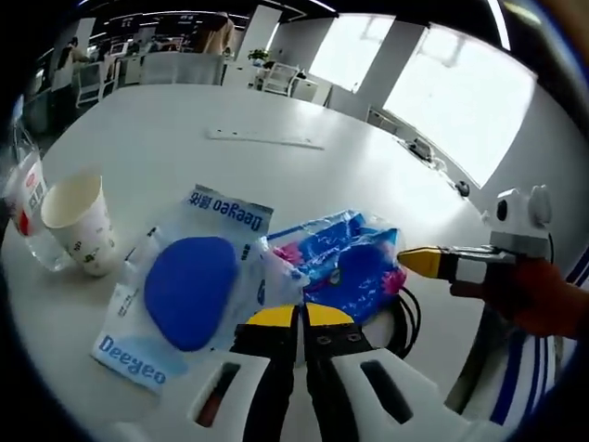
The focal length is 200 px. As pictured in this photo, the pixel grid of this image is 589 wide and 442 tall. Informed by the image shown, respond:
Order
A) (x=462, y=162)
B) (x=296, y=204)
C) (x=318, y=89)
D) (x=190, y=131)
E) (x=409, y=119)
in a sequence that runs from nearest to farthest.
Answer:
(x=296, y=204), (x=190, y=131), (x=462, y=162), (x=409, y=119), (x=318, y=89)

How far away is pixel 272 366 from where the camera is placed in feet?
0.192

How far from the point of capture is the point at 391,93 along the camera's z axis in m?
2.105

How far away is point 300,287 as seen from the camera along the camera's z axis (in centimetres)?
13.2

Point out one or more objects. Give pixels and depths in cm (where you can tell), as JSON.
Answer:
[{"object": "clear plastic bottle", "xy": [25, 197]}, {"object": "clear packet", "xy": [188, 280]}, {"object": "crumpled blue snack bag", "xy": [346, 257], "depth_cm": 16.6}, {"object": "white worktop", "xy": [276, 174], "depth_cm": 31.6}, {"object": "paper cup", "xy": [80, 220]}, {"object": "pale flat strip", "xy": [264, 139], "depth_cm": 39.2}]

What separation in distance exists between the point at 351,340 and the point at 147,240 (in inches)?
7.01

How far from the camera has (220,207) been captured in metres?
0.199

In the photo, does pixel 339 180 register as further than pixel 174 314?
Yes

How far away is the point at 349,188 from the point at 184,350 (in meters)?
0.362

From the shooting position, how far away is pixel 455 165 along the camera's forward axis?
1.629 meters

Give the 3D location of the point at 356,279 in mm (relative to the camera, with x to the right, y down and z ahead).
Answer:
(55, 52, 164)

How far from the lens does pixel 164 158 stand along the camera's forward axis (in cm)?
24.8

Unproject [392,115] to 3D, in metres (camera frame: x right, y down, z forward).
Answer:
(1.351, -1.460, 2.185)

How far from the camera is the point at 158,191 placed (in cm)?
20.2

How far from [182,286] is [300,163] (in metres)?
0.303

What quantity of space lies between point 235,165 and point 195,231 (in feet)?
0.501

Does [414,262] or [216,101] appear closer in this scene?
[414,262]

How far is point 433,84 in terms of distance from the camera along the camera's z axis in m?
1.560
